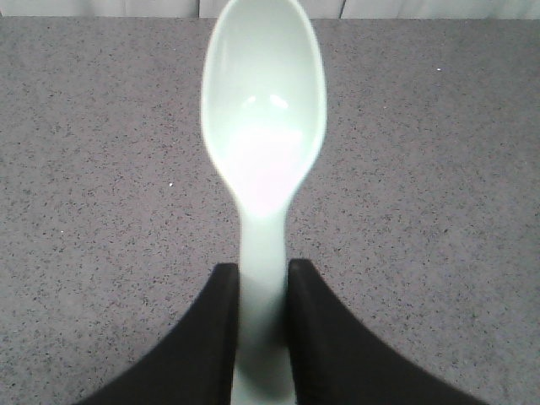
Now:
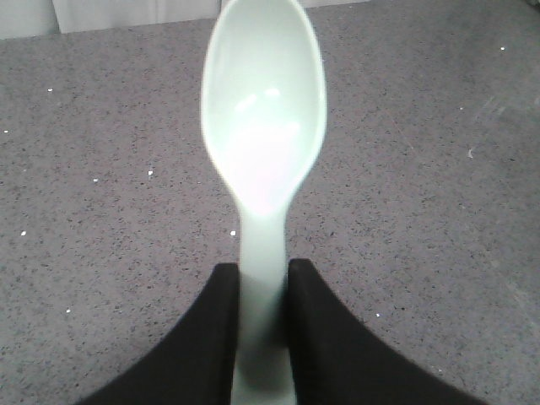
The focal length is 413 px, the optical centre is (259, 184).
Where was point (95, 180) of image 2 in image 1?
hidden
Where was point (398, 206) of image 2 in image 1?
[511, 215]
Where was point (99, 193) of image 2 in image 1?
hidden
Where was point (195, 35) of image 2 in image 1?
[320, 33]
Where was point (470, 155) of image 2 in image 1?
out of view
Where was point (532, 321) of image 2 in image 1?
out of view
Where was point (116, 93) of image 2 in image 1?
hidden
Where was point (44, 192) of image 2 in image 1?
[188, 153]
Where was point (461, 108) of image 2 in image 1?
out of view
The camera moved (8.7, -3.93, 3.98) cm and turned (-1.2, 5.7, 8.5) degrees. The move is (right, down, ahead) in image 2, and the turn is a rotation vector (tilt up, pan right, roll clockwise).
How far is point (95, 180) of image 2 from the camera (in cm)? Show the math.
Same point in image 1: hidden, so can't triangulate
Estimated depth ≈ 44.6 cm
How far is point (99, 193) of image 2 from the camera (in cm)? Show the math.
Same point in image 1: hidden, so can't triangulate
Estimated depth ≈ 43.8 cm
